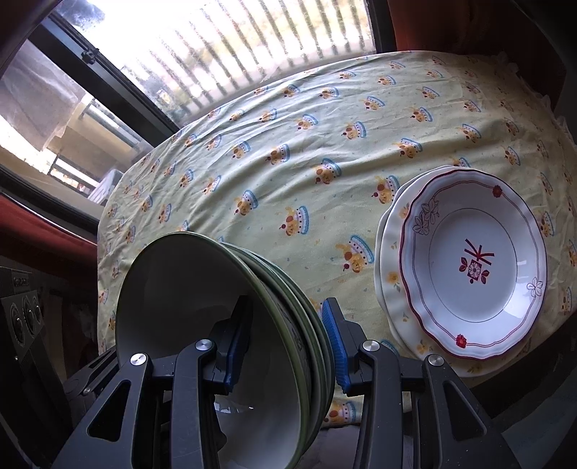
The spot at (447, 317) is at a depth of 14.8 cm.
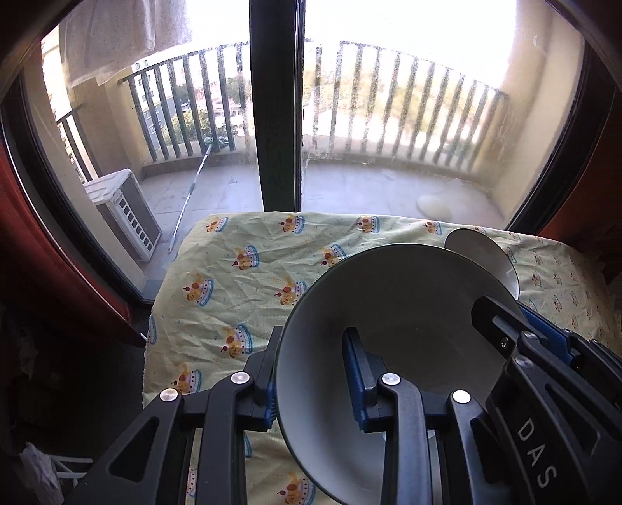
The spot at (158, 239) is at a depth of 131.0 cm.
